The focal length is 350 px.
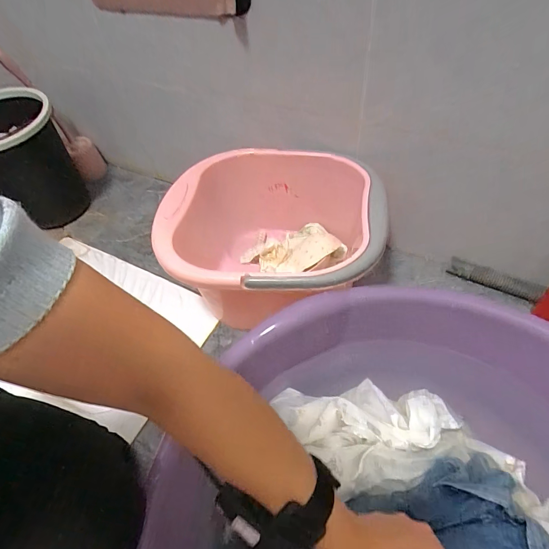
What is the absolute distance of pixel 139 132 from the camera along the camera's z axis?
1051 millimetres

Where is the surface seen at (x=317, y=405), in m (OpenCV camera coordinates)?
(0.058, 0.176, 0.469)

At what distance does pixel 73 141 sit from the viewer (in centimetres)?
113.4

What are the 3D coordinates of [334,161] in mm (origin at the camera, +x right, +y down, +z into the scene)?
(116, -219, 674)

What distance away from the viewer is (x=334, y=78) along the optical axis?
48.7 cm

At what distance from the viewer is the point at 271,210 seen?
30.93 inches

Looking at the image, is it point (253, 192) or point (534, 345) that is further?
point (253, 192)

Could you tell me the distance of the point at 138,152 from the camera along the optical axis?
109.7 centimetres

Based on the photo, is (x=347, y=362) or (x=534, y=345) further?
(x=347, y=362)

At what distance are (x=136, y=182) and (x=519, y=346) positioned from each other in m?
1.115

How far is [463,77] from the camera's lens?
41.6 cm

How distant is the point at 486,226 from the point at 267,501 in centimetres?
65.7

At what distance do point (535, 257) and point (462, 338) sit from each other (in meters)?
0.358

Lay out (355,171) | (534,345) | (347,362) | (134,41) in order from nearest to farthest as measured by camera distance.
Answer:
(534,345)
(347,362)
(355,171)
(134,41)

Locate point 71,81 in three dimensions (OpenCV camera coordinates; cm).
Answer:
(-60.1, -57.3, 103.4)

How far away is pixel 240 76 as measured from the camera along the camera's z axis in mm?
707

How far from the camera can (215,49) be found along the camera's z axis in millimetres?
704

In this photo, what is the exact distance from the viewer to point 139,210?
3.346ft

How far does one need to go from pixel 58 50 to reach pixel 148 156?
386mm

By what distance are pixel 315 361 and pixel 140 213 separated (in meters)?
0.731

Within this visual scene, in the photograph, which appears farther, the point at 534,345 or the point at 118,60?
the point at 118,60

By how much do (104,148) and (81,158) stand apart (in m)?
0.101

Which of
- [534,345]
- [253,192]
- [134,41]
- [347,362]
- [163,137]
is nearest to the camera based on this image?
[534,345]
